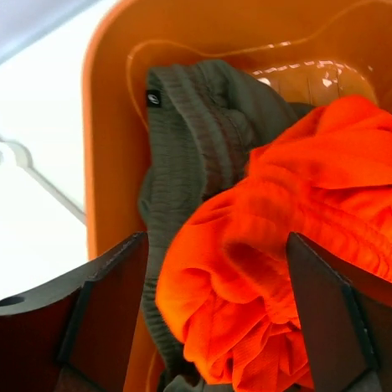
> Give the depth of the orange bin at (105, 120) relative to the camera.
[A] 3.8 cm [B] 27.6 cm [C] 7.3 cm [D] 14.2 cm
B
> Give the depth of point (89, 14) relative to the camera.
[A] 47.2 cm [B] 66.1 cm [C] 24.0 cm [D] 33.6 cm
A
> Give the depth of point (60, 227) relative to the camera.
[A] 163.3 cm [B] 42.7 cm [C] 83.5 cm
B
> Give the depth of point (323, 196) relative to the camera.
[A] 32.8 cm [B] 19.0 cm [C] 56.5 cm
B
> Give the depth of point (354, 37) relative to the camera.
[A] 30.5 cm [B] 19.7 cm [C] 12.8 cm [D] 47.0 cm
A
